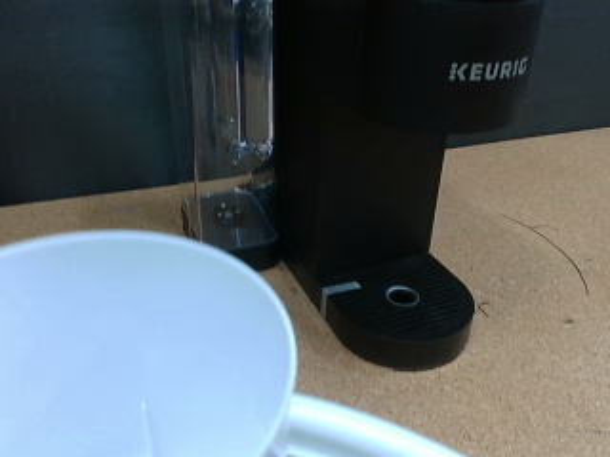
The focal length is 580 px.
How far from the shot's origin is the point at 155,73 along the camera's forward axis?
0.649m

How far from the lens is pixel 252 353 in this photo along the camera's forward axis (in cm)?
10.8

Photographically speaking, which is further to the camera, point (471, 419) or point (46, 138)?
point (46, 138)

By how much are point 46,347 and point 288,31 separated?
0.379 meters

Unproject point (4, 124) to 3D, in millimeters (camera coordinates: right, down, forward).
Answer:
(-325, -109, 618)

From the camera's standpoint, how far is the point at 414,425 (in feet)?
1.334

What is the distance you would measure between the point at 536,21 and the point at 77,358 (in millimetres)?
326

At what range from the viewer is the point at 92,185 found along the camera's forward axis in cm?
68.5

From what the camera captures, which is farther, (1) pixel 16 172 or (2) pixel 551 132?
(2) pixel 551 132

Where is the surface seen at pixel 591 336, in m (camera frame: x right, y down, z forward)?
(0.235, 0.092, 0.499)

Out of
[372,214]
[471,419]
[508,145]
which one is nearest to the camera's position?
[471,419]

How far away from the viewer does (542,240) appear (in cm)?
63.5

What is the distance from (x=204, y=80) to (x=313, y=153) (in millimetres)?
104

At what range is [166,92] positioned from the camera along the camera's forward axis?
66.2 centimetres

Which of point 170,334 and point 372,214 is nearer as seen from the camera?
point 170,334

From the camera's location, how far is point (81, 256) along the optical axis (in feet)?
0.385

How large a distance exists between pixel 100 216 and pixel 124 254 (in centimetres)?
56.2

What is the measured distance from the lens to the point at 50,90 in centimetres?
61.7

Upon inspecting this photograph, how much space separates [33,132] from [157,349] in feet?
1.932

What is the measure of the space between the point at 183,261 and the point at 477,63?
27.0 centimetres

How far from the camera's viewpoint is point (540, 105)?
87.4 centimetres

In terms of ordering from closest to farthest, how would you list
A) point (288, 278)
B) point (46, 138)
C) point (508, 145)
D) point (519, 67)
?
point (519, 67), point (288, 278), point (46, 138), point (508, 145)

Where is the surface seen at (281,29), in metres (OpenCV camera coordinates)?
(-0.026, -0.157, 0.462)
